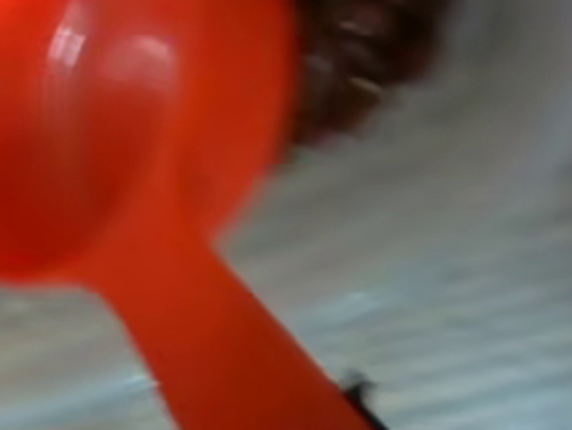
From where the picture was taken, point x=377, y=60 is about 14.0cm away.
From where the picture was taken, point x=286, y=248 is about 19.6cm away.
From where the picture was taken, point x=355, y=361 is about 20.6cm away.
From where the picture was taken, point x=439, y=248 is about 19.5cm away.
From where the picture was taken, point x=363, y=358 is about 20.6cm away.
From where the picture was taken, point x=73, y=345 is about 20.9cm away.
